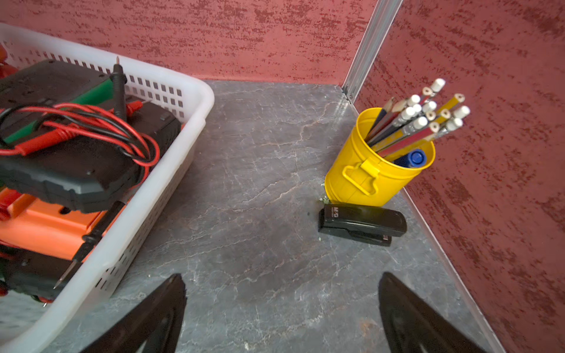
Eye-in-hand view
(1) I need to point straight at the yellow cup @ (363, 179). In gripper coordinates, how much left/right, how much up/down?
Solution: 3.8 inches right / 0.9 inches down
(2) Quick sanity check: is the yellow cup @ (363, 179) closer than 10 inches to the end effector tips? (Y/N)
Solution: Y
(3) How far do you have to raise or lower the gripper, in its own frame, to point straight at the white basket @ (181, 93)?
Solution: 2.3 inches up
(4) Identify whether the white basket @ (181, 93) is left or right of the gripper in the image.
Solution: Left
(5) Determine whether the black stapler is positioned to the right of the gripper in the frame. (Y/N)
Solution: Y
